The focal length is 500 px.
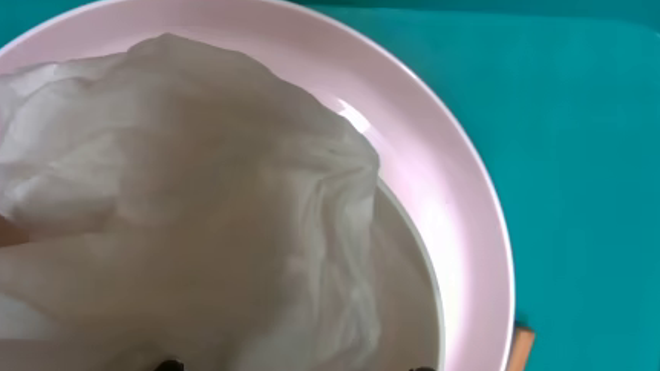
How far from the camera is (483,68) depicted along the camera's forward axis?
16.3 centimetres

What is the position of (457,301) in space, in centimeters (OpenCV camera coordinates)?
(3.9, 3.6, 15.6)

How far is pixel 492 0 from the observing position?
0.515ft

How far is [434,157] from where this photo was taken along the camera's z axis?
147mm

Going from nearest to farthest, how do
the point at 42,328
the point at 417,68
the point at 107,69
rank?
the point at 42,328
the point at 107,69
the point at 417,68

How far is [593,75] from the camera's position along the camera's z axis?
0.166m

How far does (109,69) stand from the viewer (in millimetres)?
137

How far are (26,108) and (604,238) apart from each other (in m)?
0.183

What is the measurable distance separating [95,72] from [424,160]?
0.097 meters

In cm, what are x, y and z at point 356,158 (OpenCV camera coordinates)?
(0.7, -0.7, 14.1)

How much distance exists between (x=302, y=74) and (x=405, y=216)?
0.052 metres

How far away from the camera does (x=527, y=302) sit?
0.173m

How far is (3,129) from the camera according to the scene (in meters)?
0.132

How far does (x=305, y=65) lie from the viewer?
0.147 meters

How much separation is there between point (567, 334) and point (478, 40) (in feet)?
0.345

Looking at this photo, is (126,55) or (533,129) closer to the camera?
(126,55)

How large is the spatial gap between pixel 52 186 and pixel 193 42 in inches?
2.18

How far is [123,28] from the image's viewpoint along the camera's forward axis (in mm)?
135

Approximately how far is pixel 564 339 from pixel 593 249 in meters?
0.033

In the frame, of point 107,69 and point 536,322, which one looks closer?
point 107,69

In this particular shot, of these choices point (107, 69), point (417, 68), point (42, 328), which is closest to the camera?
point (42, 328)

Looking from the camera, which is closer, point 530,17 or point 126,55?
point 126,55

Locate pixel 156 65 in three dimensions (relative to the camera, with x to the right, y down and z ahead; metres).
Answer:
(-0.048, -0.033, 0.137)
